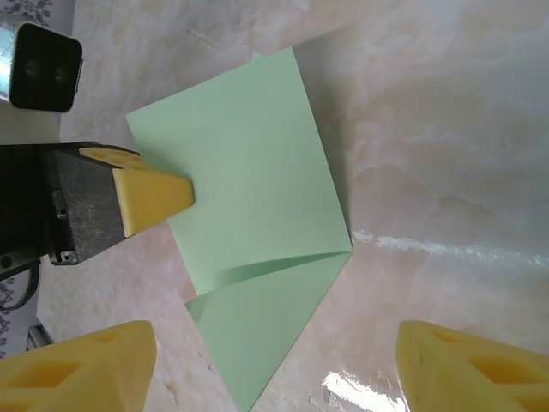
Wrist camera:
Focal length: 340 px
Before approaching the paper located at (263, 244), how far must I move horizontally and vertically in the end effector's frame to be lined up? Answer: Move the gripper 6 mm to the left and 22 mm down.
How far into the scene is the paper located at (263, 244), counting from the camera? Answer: Approximately 179 mm.
